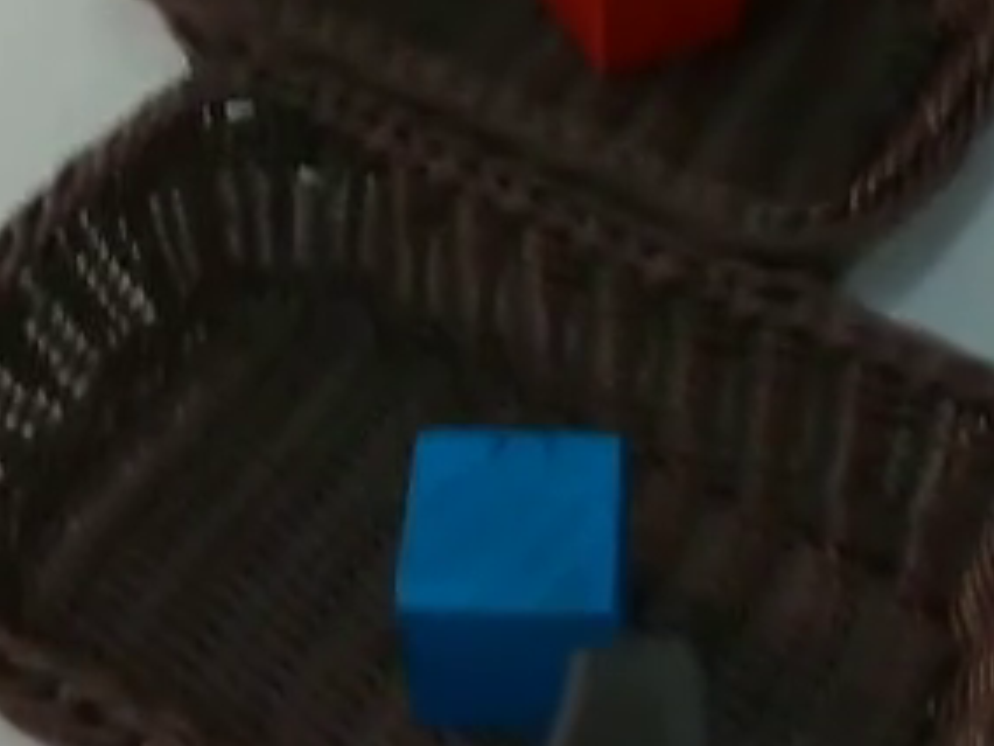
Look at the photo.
grip width for the blue cube (centimeters):
5.1
the blue cube depth from viewpoint (centimeters):
48.4
